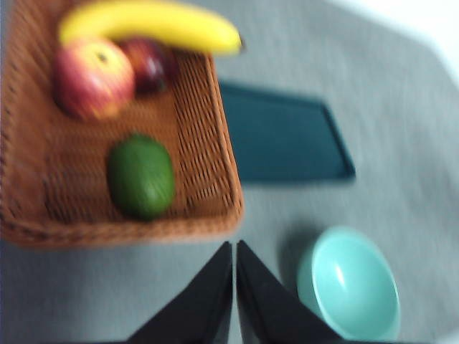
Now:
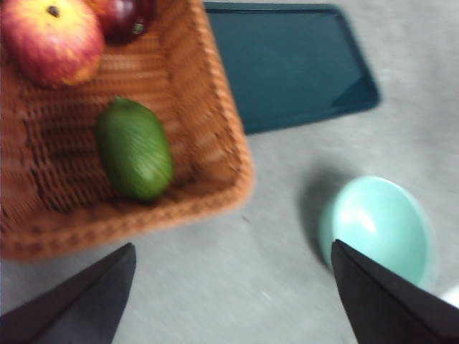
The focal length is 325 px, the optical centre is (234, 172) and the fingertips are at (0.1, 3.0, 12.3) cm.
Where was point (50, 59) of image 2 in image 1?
[90, 92]
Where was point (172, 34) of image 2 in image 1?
[187, 94]
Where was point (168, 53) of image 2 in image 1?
[182, 110]
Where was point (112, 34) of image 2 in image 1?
[142, 86]
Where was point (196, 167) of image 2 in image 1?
[191, 201]
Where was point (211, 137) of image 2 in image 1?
[209, 173]
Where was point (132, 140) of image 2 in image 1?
[145, 164]
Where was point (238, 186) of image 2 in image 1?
[229, 216]
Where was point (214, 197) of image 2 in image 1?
[207, 221]
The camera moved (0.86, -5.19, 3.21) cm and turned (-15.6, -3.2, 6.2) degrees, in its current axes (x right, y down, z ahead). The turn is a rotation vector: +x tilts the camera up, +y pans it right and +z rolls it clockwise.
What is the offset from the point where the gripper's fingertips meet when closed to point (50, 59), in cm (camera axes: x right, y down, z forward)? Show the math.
Same point in image 1: (90, 92)
Lens distortion: small
With the camera's turn undone = (90, 92) rotated by (15.6, 3.2, -6.2) degrees = (84, 10)
Parallax in y = 10 - 59 = -49 px
Pixels from centre = 10 - 172 = -162 px
Depth = (focal length * move down - pixels from centre * move ahead) / parallax = (325 * (-5.19) - (-162) * 3.21) / (-49) = (-1686.75 - (-520.02)) / (-49) = -1166.73 / (-49) = 23.8 cm
Right of the camera = (x - centre x) * depth / focal length = (50 - 234) * 23.8 / 325 = -13.5 cm
Down from the camera = (y - centre y) * depth / focal length = (59 - 172) * 23.8 / 325 = -8.3 cm
From the fingertips = (right, down, depth) - fingertips = (-13.5, -8.3, 23.8) - (0.1, 3.0, 12.3) = (-13.6, -11.3, 11.5) cm
Between the fingers? no
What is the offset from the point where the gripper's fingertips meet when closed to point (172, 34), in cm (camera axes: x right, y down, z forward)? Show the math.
Same point in image 1: (187, 94)
Lens distortion: small
With the camera's turn undone = (187, 94) rotated by (15.6, 3.2, -6.2) degrees = (187, -2)
Parallax in y = -2 - 34 = -36 px
Pixels from centre = -2 - 172 = -174 px
Depth = (focal length * move down - pixels from centre * move ahead) / parallax = (325 * (-5.19) - (-174) * 3.21) / (-36) = (-1686.75 - (-558.54)) / (-36) = -1128.21 / (-36) = 31.3 cm
Right of the camera = (x - centre x) * depth / focal length = (172 - 234) * 31.3 / 325 = -6.0 cm
Down from the camera = (y - centre y) * depth / focal length = (34 - 172) * 31.3 / 325 = -13.3 cm
From the fingertips = (right, down, depth) - fingertips = (-6.0, -13.3, 31.3) - (0.1, 3.0, 12.3) = (-6.1, -16.3, 19.0) cm
Between the fingers? no
